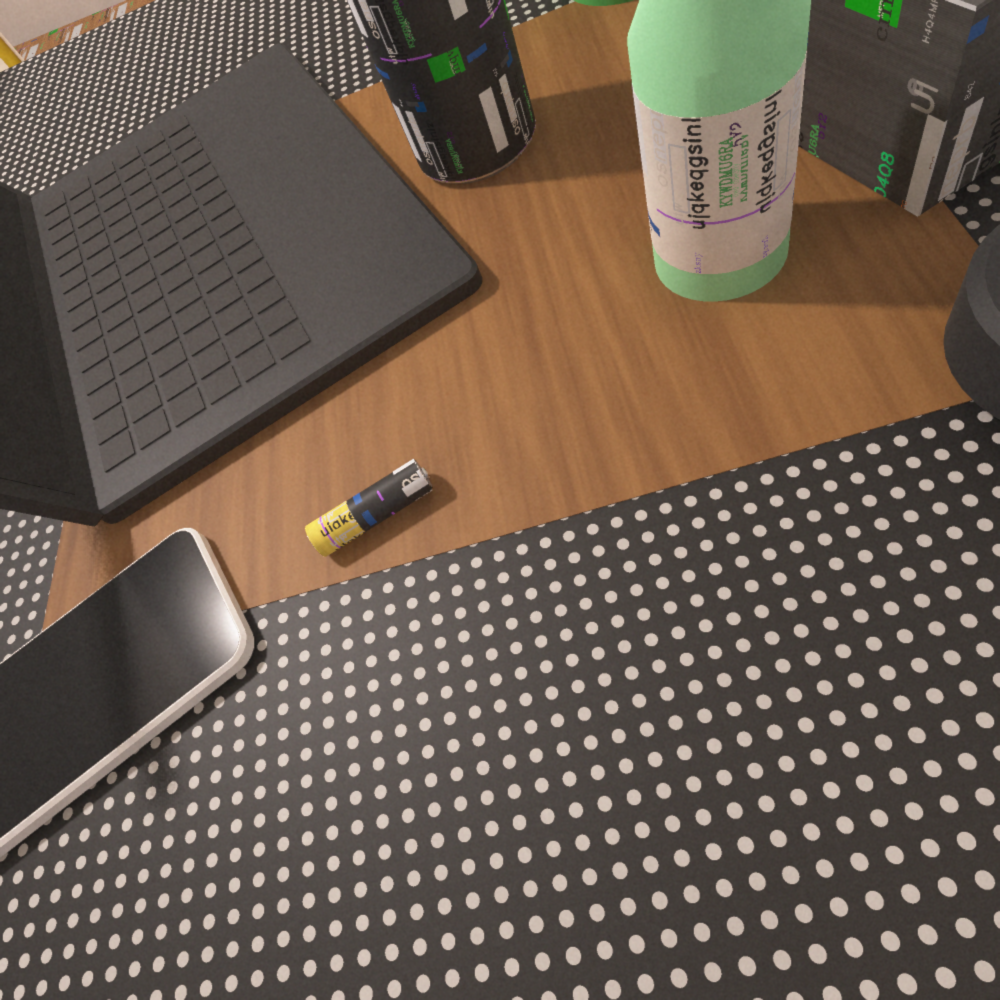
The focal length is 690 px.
Prompt: How far off is the laptop at (202, 290) from whoever took this picture?
Response: 36.1 cm

Prompt: how far away is the spot at pixel (452, 855) from the camera in this shot
Response: 20.9 cm

Prompt: hey which is further back, the spot at pixel (682, 107) or the battery at (369, 508)
Response: The battery at (369, 508)

